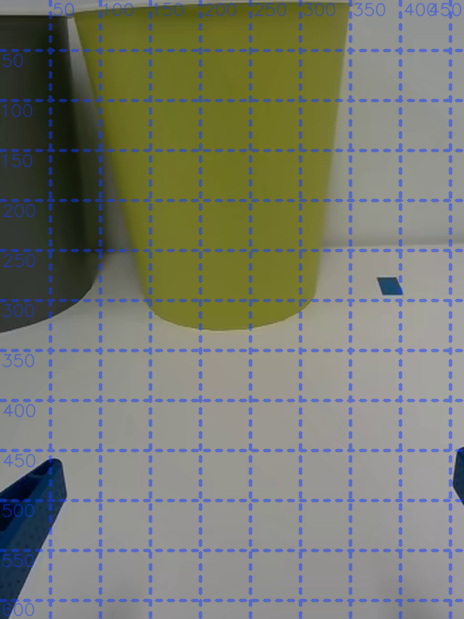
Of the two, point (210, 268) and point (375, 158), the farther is point (375, 158).
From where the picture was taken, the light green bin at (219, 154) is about 35.2 cm away.
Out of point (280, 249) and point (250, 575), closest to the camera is point (250, 575).
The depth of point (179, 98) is 33.4 cm.
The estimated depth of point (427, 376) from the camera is 35.9 cm.
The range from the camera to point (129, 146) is 37.1 cm.
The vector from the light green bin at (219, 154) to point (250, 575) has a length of 25.2 cm.
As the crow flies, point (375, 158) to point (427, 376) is 27.1 cm.
